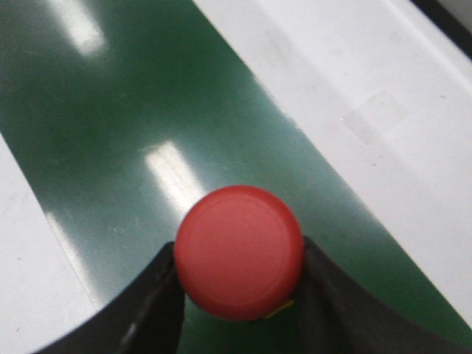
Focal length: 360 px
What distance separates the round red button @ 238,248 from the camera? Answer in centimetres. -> 10.4 centimetres.
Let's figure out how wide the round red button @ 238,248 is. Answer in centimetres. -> 3.5 centimetres.
